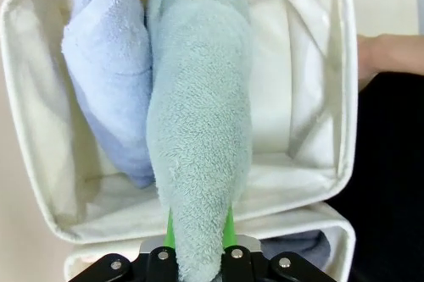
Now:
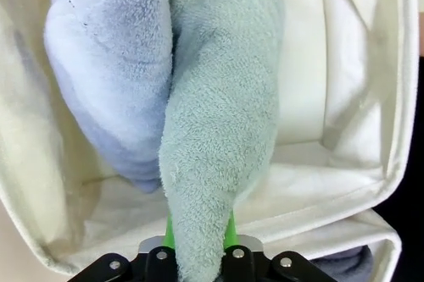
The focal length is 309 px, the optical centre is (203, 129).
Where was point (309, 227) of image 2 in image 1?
[270, 211]
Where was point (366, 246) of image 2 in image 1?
[320, 231]
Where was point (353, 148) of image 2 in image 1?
[311, 154]
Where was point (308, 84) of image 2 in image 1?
[276, 103]
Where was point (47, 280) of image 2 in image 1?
[42, 273]
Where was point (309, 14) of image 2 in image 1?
[278, 46]
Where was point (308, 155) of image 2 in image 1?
[274, 160]
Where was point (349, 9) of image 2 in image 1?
[309, 42]
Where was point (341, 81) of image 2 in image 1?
[304, 101]
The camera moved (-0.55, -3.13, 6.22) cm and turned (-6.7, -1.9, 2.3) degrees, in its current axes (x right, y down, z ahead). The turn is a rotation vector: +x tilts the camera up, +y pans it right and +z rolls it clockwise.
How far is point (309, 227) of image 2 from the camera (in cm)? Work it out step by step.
Same point in image 1: (270, 211)
Lens distortion: too large to triangulate
Estimated depth ≈ 20.6 cm
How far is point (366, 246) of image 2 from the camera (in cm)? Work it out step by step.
Same point in image 1: (320, 231)
Lens distortion: too large to triangulate
Estimated depth ≈ 21.4 cm
